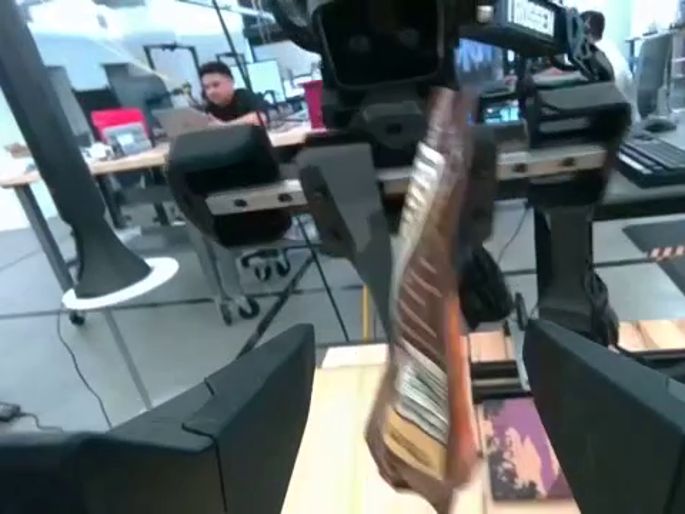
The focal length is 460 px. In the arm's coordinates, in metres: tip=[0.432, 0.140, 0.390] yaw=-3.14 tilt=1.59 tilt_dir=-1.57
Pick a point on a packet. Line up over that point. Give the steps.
Packet: pixel (418, 426)
Spot straight below the gripper: (449, 462)
Error right in the picture ≈ -0.006 m
Error up in the picture ≈ 0.007 m
Picture right, in the arm's axes = (cos(yaw), sin(yaw)) = (cos(-3.14), sin(-3.14)) = (-1.000, -0.002)
Picture up, in the arm's axes = (-sin(yaw), cos(yaw)) = (0.002, -1.000)
Move = error right · picture right + error up · picture up = -0.006 · (-1.000, -0.002) + 0.007 · (0.002, -1.000) = (0.006, -0.007) m
Target = tip + move = (0.432, 0.140) + (0.006, -0.007) = (0.438, 0.133) m
Length of the move = √(0.006² + (-0.007)²) = 0.009 m
Lined up before moving (within 0.02 m)? 0.009 < 0.02, so yes
